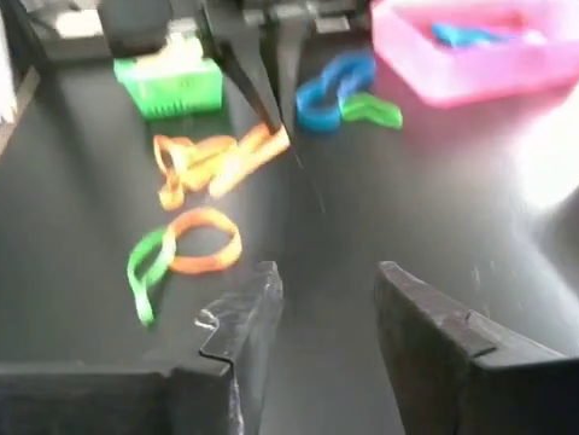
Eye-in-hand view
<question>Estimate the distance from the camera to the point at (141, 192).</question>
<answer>From the viewpoint of this photo, the point at (141, 192) is 36.7 cm away.</answer>
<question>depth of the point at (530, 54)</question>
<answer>Measured from the camera, the point at (530, 54) is 42.6 cm away.</answer>
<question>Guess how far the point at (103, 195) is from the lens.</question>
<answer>The camera depth at the point at (103, 195) is 36.7 cm.</answer>
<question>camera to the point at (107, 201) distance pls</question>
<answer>From the lens, the point at (107, 201) is about 36.1 cm away.</answer>
